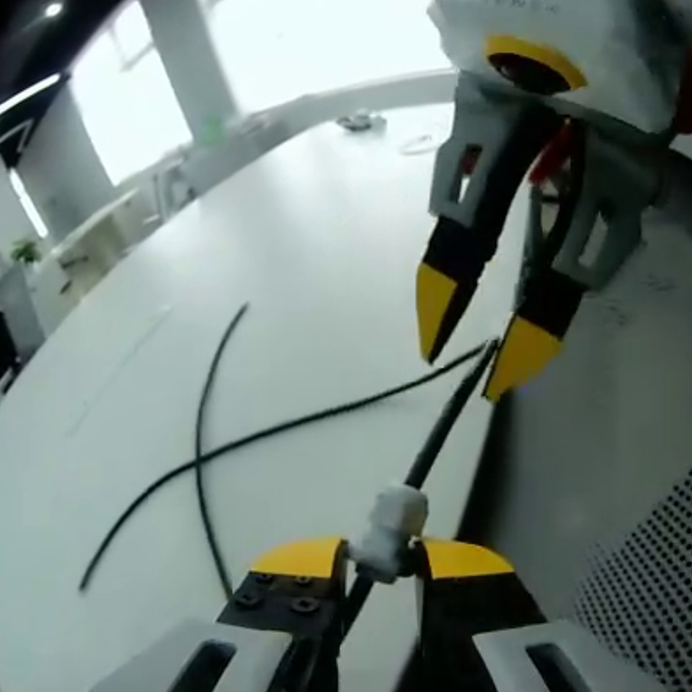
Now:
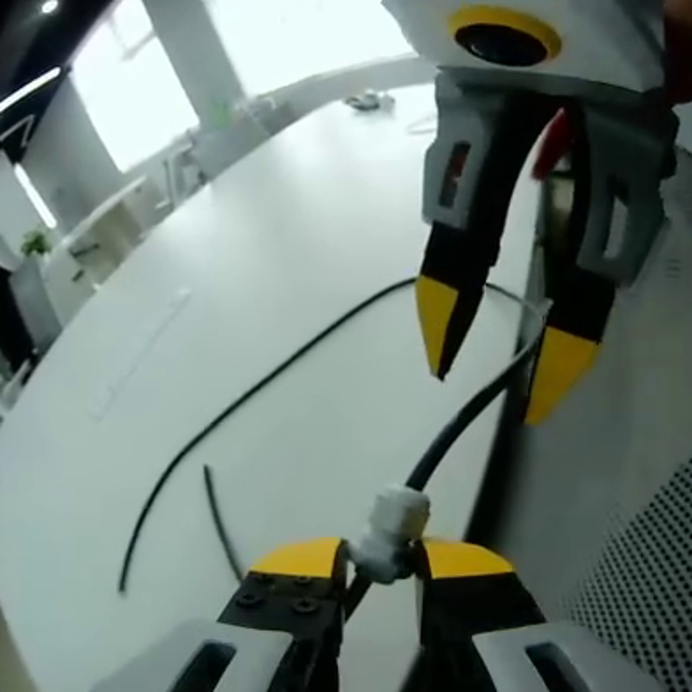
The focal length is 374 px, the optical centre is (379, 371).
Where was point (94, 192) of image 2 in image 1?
[85, 204]
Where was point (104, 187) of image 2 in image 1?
[95, 199]
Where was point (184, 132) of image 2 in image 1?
[176, 148]
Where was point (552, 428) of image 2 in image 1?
[541, 449]
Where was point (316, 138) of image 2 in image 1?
[307, 156]
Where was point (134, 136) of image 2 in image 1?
[129, 147]
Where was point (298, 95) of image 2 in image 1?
[291, 115]
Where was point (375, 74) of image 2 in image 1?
[368, 96]
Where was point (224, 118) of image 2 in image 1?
[216, 135]
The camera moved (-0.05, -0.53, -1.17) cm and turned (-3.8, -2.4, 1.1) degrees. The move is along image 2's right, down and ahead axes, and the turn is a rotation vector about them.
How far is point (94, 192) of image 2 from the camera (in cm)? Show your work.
In image 1: (85, 204)
Lens distortion: too large to triangulate
Depth by eye ~ 301.7 cm
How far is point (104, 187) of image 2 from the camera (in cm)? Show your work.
In image 1: (95, 199)
Lens distortion: too large to triangulate
Depth by eye ~ 295.9 cm
